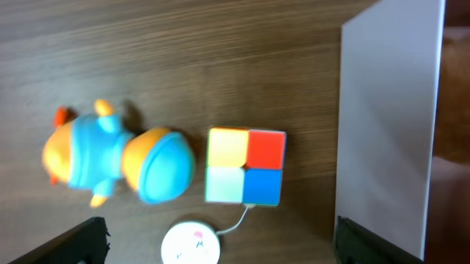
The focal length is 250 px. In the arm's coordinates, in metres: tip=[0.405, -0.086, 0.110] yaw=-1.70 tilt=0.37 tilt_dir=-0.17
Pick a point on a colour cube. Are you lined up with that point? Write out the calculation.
Colour cube: at (246, 151)
Where the gripper would land: (218, 182)
Offset right in the image ~ 0.018 m
Offset up in the image ~ 0.020 m
Image right, in the arm's axes = (cos(yaw), sin(yaw)) = (cos(-1.70), sin(-1.70)) = (-0.129, -0.992)
Image up, in the arm's axes = (-sin(yaw), cos(yaw)) = (0.992, -0.129)
Move = offset right * image right + offset up * image up = 0.018 * (-0.129, -0.992) + 0.020 * (0.992, -0.129) = (0.018, -0.020) m
Goal = tip + move = (0.405, -0.086) + (0.018, -0.020) = (0.423, -0.106) m
Length of the move = sqrt(0.018**2 + (-0.020)**2) = 0.027 m
Lined up (within 0.02 m)? 0.027 >= 0.02, so no
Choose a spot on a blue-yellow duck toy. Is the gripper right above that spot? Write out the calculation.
Blue-yellow duck toy: at (94, 154)
Where the gripper would land: (218, 182)
Offset right in the image ~ -0.084 m
Offset up in the image ~ 0.016 m
Image right, in the arm's axes = (cos(yaw), sin(yaw)) = (cos(-1.70), sin(-1.70)) = (-0.129, -0.992)
Image up, in the arm's axes = (-sin(yaw), cos(yaw)) = (0.992, -0.129)
Move = offset right * image right + offset up * image up = -0.084 * (-0.129, -0.992) + 0.016 * (0.992, -0.129) = (0.027, 0.081) m
Goal = tip + move = (0.405, -0.086) + (0.027, 0.081) = (0.432, -0.005) m
Length of the move = sqrt(0.027**2 + 0.081**2) = 0.085 m
Lined up (within 0.02 m)? 0.085 >= 0.02, so no
